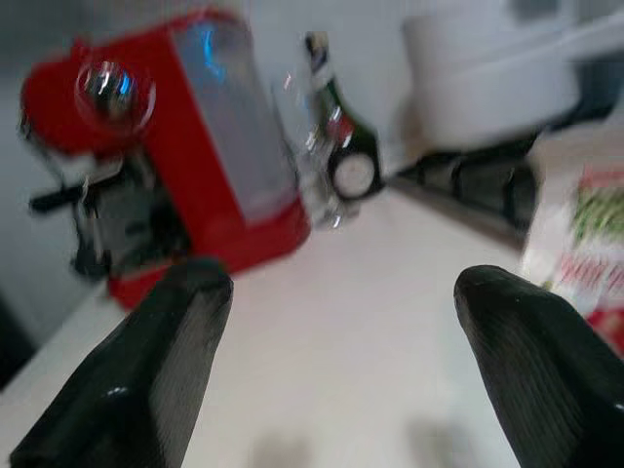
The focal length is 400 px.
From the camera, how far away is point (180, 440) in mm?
73

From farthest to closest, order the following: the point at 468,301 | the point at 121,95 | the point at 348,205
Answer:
the point at 348,205, the point at 121,95, the point at 468,301

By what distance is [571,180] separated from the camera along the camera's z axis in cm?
17.4

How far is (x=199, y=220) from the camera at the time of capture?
1.464 ft

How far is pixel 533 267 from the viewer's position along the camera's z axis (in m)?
0.18

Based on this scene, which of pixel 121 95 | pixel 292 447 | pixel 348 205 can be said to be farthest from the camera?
pixel 348 205

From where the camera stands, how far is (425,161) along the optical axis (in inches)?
21.49

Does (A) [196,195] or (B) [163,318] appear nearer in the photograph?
(B) [163,318]

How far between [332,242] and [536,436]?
40.3cm

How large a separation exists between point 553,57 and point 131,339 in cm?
50.0

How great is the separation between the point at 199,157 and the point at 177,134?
0.03 metres

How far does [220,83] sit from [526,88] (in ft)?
1.08

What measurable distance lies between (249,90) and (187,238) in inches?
7.30

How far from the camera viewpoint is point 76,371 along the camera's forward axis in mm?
62

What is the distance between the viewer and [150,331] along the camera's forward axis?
0.07 metres

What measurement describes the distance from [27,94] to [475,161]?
18.90 inches

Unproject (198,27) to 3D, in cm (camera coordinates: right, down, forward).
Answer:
(-11.7, -20.8, 40.0)

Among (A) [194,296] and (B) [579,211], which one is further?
(B) [579,211]

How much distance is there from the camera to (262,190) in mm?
457

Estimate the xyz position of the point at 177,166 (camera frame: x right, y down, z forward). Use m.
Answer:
(-0.147, -0.072, 0.426)

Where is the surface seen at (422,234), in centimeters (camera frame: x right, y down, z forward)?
(10.8, 0.1, 40.0)

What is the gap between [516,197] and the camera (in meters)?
0.36

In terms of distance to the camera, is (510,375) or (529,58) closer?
(510,375)
